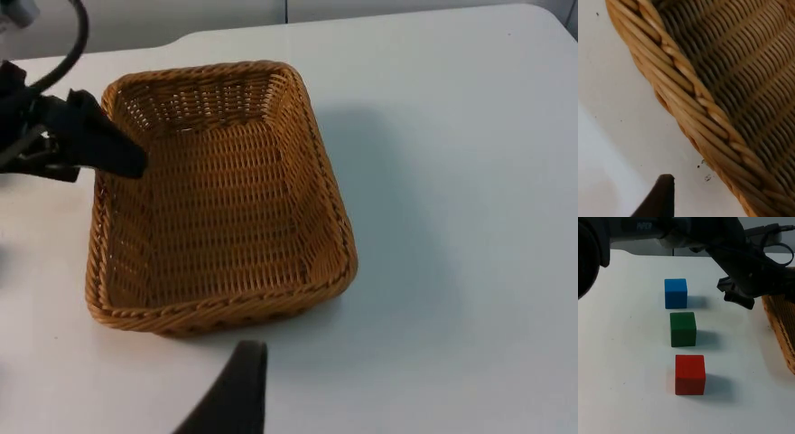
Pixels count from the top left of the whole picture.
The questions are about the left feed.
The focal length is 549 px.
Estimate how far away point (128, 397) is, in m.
0.410
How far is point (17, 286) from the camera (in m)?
0.480
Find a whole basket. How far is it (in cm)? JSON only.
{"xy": [218, 200], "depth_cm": 53.1}
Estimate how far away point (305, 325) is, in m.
0.444
